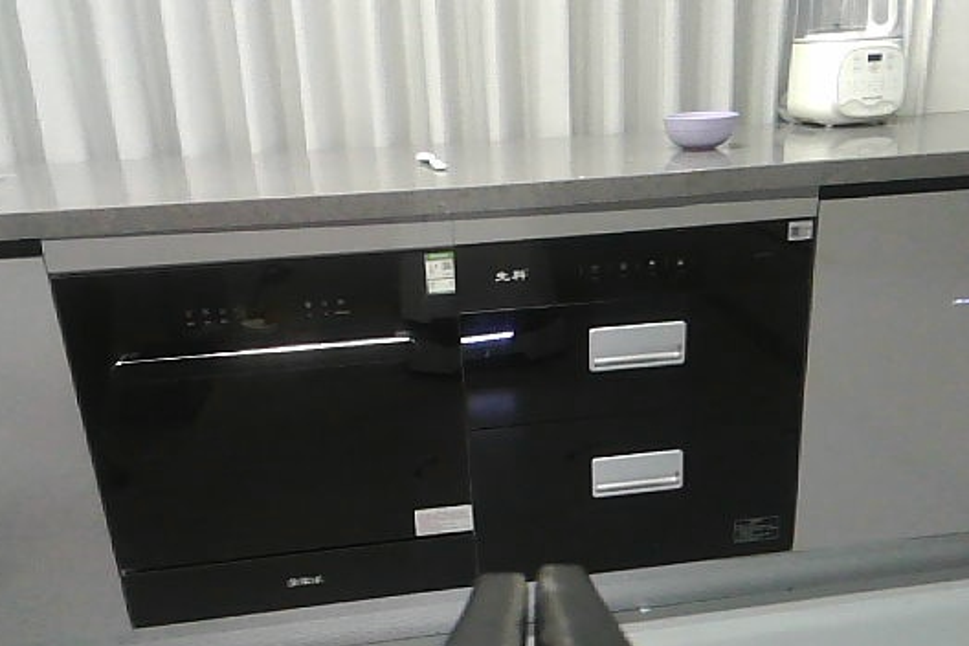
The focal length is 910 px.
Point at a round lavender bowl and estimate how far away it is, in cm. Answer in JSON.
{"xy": [703, 127], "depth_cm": 155.9}
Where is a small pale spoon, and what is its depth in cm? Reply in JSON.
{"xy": [432, 162], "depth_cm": 158.0}
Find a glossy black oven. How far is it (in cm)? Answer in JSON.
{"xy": [272, 441], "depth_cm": 145.3}
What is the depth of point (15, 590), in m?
1.483
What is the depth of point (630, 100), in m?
1.968
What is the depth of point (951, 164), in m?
1.445
